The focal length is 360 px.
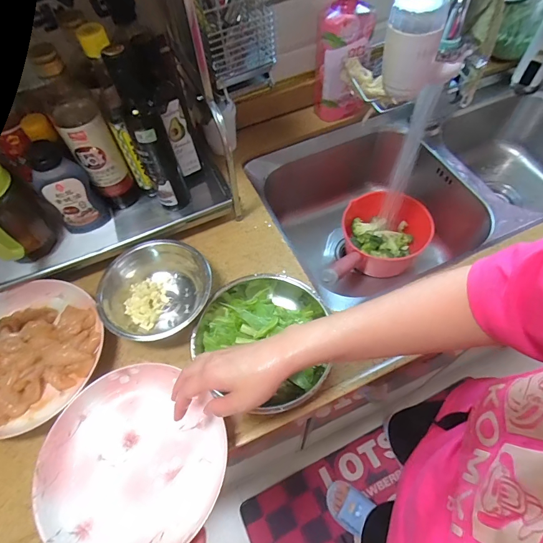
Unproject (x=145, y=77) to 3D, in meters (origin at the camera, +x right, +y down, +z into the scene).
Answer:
(-0.160, -0.246, 0.461)

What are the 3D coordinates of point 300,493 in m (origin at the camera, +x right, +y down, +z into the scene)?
(0.084, 0.650, 1.049)

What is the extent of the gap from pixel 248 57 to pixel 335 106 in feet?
0.93

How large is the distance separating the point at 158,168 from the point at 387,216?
0.50 m

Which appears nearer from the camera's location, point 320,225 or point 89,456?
point 89,456

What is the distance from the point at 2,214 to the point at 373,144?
66.9 centimetres

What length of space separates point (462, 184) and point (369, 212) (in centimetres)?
18.8

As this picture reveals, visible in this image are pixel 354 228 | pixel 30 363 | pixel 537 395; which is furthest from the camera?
pixel 354 228

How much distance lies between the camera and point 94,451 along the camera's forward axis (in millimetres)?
423

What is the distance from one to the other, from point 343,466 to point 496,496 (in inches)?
38.18

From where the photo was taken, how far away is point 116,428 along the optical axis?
17.18 inches

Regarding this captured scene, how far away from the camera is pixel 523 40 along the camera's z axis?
0.75m

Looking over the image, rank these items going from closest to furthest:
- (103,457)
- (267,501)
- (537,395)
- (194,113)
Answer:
(537,395) → (103,457) → (194,113) → (267,501)

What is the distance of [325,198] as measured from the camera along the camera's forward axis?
873mm

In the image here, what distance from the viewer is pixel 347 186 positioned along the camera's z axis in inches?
33.71

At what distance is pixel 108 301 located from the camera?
50.1 cm

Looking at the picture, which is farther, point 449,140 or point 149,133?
point 449,140

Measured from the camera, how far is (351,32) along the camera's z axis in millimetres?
589

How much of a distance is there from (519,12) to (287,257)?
2.313ft

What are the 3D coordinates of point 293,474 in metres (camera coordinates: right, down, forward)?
(0.068, 0.611, 1.078)

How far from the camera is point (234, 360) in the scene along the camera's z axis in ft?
1.07

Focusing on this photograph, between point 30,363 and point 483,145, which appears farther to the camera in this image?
point 483,145

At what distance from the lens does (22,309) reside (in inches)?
20.51
